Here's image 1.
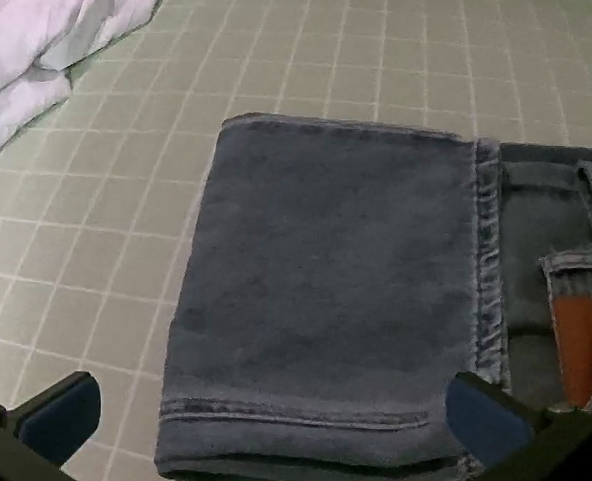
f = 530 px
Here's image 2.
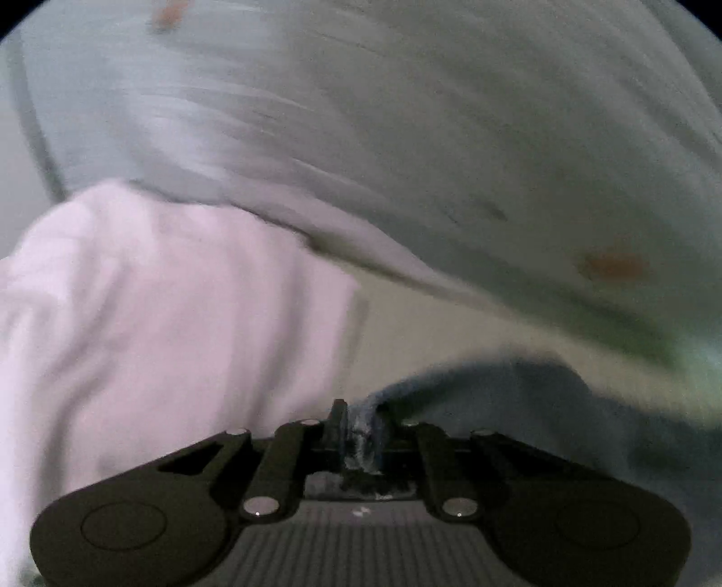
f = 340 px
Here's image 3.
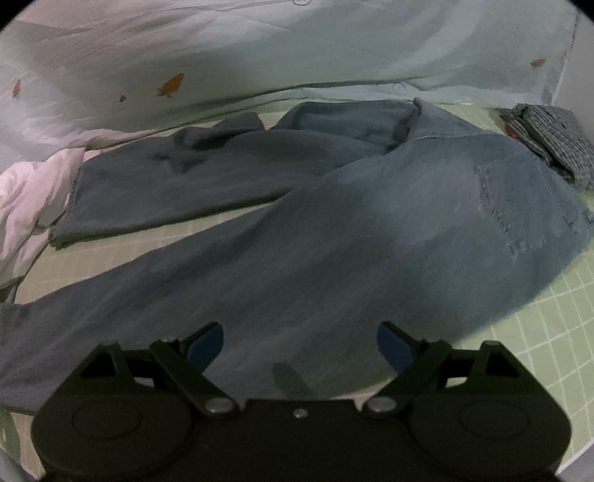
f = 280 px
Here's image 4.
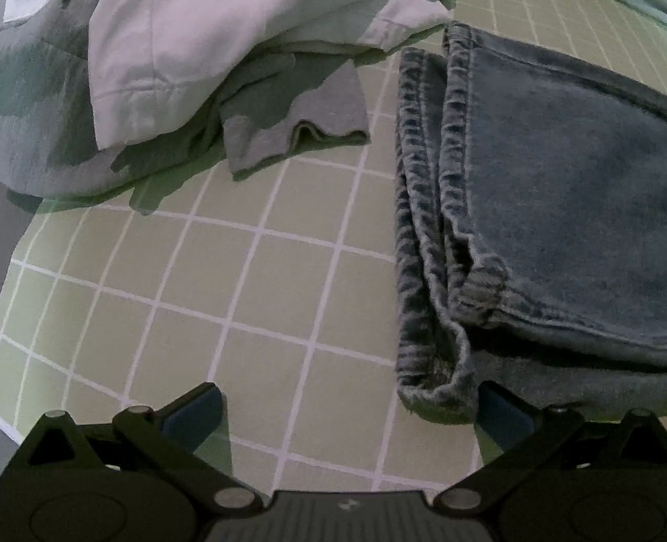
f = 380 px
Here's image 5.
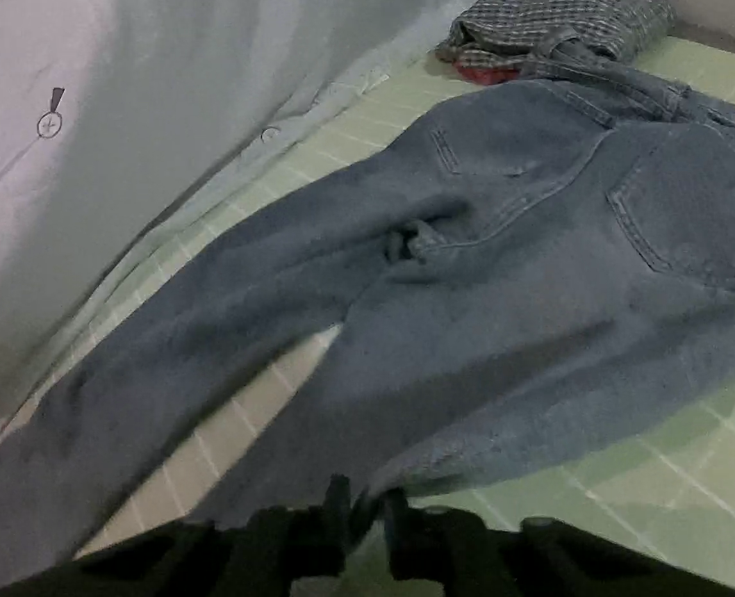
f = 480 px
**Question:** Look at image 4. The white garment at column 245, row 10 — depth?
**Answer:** Around 15.0cm.

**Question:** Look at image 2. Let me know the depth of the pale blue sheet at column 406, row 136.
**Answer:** About 21.7cm from the camera.

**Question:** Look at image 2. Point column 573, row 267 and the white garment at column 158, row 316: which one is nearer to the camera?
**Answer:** Looks like the white garment at column 158, row 316.

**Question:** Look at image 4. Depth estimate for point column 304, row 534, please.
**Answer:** Depth: 4.9cm.

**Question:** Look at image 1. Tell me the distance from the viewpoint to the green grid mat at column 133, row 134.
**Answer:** That's 38.5cm.

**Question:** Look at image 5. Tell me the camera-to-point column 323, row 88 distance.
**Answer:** Looks like 54.0cm.

